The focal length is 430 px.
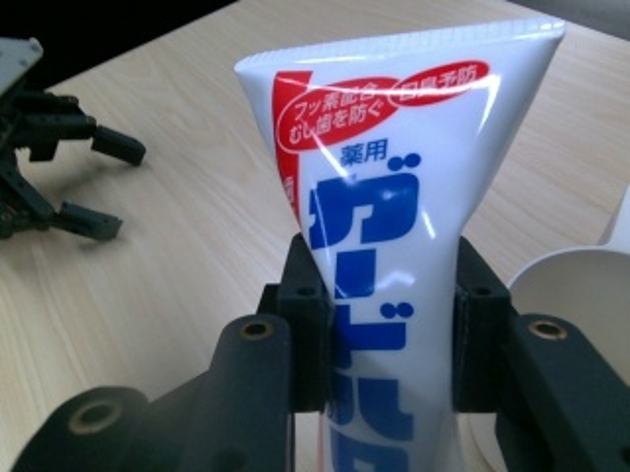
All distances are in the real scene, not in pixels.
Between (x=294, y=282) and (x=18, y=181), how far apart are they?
28.7 centimetres

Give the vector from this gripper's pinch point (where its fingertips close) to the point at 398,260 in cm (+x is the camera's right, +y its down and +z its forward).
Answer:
(0.0, -0.2, -3.4)

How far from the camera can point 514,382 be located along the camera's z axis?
0.228 feet

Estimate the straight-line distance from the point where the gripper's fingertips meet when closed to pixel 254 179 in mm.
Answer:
248

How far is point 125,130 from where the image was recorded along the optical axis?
420mm

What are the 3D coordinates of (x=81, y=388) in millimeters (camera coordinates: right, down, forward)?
(-136, 89, 256)

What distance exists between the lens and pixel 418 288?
3.04 inches

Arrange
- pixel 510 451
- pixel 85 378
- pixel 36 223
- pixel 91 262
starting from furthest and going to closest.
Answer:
pixel 91 262 → pixel 36 223 → pixel 85 378 → pixel 510 451

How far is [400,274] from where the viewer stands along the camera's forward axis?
78 mm

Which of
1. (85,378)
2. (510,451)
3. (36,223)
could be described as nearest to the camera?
(510,451)

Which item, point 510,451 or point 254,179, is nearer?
point 510,451

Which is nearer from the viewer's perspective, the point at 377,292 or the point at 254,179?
the point at 377,292

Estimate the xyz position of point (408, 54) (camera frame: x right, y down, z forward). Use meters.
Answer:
(0.017, -0.033, 0.076)

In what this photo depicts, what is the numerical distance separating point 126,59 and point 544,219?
18.87 inches

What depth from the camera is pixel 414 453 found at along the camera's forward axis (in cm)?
8.3

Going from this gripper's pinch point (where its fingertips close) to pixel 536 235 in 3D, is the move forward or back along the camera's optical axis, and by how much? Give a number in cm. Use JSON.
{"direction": "forward", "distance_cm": 15.8}

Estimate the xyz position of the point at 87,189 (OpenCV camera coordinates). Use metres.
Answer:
(-0.194, -0.040, 0.375)

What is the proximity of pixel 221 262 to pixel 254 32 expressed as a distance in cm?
32.1

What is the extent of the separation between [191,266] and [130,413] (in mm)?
253

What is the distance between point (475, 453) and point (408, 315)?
0.166 meters

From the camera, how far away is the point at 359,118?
0.256 feet

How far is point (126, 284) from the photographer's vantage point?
30.5 cm

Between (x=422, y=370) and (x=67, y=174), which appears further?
(x=67, y=174)

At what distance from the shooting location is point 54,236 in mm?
341

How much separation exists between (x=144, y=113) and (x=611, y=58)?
438 mm

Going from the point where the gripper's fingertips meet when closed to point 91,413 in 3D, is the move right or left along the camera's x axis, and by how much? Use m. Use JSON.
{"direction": "left", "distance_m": 0.046}

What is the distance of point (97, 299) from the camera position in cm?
29.9
